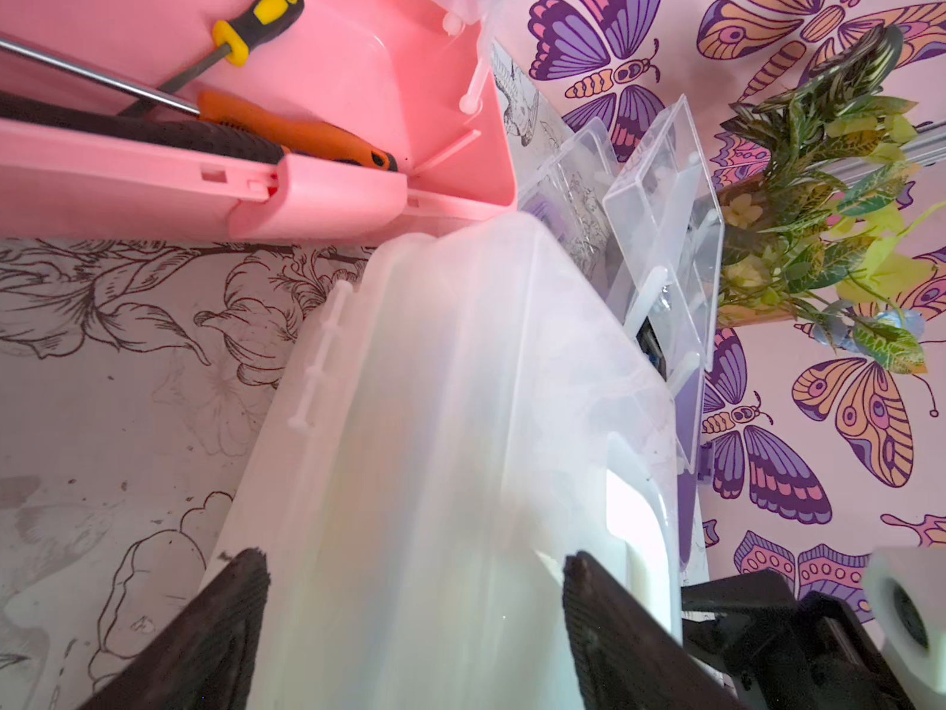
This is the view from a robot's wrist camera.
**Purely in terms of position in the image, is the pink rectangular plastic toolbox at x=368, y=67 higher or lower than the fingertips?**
The pink rectangular plastic toolbox at x=368, y=67 is higher in the image.

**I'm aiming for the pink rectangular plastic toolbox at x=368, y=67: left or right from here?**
That's left.

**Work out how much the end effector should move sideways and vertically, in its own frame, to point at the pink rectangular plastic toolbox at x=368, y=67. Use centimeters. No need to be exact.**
Move 3 cm left and 12 cm up.

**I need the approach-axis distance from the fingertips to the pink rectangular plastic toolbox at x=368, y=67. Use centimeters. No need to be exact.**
Estimated 24 cm.

